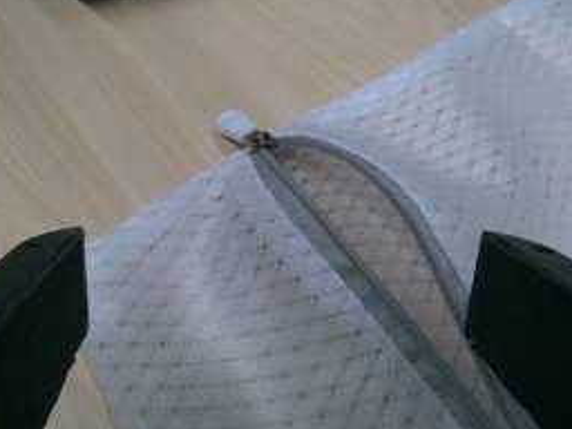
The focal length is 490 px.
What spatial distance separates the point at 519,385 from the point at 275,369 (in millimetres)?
58

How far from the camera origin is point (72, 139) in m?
0.158

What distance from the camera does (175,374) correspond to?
0.395ft

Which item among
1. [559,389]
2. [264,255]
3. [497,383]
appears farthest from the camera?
[264,255]

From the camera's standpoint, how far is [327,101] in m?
0.174

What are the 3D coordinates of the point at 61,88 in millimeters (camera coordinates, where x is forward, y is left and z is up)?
(170, 83, 47)

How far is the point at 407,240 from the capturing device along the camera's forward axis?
0.143 meters

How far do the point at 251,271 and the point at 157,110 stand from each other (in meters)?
0.071

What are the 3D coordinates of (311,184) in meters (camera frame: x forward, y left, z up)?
(0.152, -0.007, 0.009)

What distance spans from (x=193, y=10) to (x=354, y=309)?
14.1cm

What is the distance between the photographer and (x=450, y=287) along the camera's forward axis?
0.115 meters

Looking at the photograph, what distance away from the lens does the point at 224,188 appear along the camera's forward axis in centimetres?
14.8

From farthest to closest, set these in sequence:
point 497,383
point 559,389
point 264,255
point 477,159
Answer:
1. point 477,159
2. point 264,255
3. point 497,383
4. point 559,389

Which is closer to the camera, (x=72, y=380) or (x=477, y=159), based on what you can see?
(x=72, y=380)

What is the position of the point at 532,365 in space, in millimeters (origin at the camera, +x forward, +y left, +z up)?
(80, -38, -24)

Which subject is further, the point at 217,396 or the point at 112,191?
the point at 112,191

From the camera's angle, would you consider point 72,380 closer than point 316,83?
Yes

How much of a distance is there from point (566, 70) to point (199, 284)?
0.154 m

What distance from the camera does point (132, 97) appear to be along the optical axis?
17.0cm

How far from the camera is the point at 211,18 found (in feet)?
0.641

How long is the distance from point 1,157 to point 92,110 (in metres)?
0.035

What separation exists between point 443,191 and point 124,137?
0.338 feet

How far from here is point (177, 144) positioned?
16.0cm
